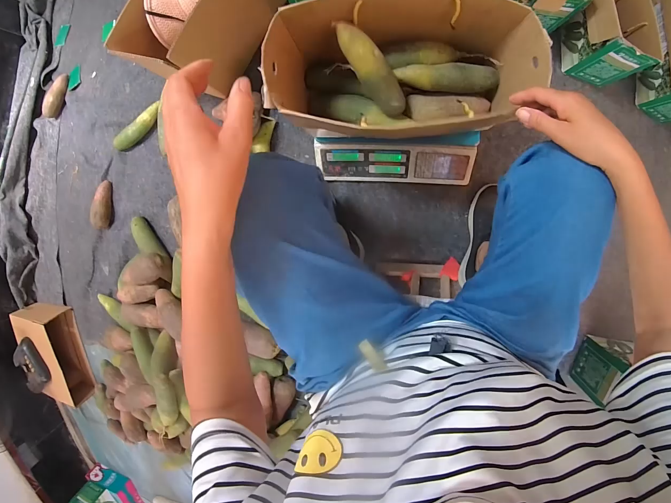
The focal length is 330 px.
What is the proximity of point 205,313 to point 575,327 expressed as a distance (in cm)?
42.0

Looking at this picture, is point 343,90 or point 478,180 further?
point 478,180

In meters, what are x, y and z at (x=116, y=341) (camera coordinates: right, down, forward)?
(-0.683, 0.282, 0.827)

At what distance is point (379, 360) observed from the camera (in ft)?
1.196

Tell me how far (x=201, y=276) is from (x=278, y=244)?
89mm

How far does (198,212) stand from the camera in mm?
222

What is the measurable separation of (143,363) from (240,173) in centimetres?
84.3

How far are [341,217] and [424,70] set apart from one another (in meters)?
0.373

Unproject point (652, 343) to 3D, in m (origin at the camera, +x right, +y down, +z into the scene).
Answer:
(0.312, 0.100, 0.204)

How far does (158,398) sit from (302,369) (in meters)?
0.544

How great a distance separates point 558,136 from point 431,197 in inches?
17.70

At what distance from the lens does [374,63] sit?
41.6cm

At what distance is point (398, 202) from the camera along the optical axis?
71.2cm

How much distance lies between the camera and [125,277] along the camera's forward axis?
0.801m

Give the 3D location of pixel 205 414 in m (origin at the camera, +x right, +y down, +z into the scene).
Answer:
(-0.132, 0.160, 0.279)

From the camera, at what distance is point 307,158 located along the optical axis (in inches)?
28.61

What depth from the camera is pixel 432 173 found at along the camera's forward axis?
65.8 centimetres

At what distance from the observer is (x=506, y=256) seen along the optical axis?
36.1cm

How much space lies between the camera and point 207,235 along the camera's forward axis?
228mm
